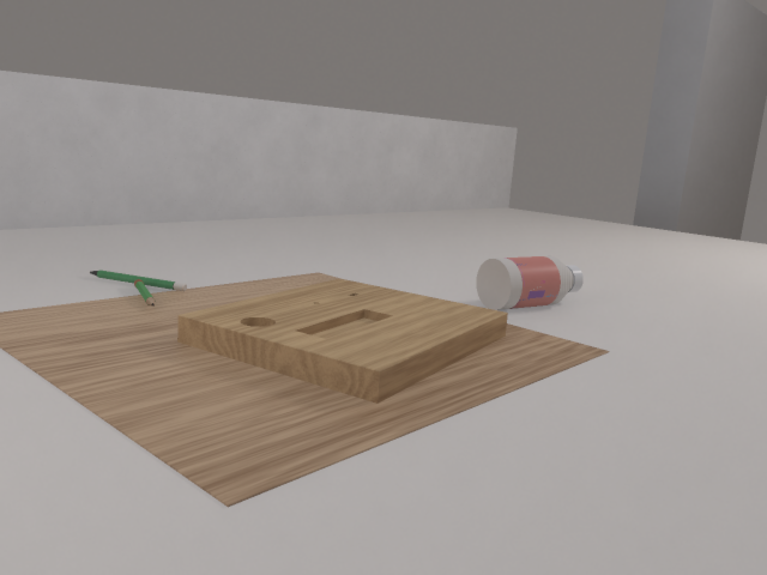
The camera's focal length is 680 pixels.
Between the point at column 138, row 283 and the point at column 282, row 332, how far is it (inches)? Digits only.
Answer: 9.4
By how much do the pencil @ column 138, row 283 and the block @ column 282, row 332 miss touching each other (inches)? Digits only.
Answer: 3.2
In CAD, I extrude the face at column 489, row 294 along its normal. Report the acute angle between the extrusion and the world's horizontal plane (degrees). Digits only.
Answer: 0
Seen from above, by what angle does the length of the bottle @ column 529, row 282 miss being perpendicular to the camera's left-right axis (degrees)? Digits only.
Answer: 57
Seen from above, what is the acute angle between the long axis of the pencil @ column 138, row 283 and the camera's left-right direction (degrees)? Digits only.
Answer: 63
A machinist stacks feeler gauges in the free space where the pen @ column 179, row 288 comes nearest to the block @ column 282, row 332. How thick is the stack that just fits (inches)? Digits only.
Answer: 4.7
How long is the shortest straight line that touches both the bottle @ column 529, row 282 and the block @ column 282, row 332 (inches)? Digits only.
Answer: 2.9
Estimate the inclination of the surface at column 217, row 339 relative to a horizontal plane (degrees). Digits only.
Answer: 90
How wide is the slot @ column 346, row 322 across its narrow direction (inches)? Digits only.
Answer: 1.1
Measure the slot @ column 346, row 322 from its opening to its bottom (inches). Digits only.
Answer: 0.3
